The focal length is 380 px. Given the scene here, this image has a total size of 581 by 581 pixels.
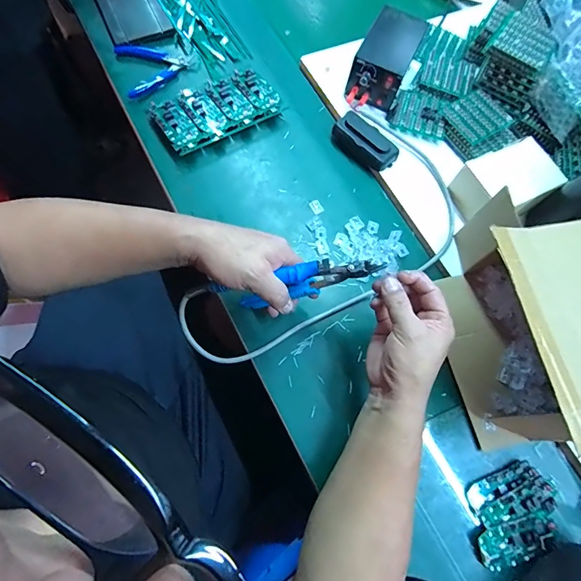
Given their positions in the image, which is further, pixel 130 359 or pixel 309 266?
pixel 130 359

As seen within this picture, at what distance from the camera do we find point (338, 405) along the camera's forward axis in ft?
1.543

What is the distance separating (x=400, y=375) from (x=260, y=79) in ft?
1.710

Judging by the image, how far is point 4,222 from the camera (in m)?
0.347

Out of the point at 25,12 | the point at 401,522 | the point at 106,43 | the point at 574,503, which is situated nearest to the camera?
the point at 401,522

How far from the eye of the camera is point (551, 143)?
603 millimetres

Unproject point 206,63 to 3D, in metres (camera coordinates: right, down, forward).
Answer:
(-0.142, -0.384, 0.636)

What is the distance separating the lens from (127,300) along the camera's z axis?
2.007 feet

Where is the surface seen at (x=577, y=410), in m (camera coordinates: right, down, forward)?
(0.260, 0.109, 0.341)

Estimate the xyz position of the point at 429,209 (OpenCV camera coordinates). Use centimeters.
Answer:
(21.0, -12.3, 56.8)

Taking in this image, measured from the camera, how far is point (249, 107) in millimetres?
588

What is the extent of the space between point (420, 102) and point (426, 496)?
0.581 meters

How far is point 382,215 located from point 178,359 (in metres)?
0.387

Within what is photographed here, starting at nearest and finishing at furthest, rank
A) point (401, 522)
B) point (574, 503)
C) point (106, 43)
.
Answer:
point (401, 522)
point (574, 503)
point (106, 43)

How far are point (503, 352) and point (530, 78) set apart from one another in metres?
0.437

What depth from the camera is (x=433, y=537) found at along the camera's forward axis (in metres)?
0.431

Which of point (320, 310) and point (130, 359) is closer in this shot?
point (320, 310)

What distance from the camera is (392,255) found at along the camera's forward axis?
538mm

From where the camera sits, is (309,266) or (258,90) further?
(258,90)

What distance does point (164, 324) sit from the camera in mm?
610

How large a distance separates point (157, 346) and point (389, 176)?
17.87 inches

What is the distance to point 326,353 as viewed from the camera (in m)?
0.492

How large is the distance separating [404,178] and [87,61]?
1065 millimetres
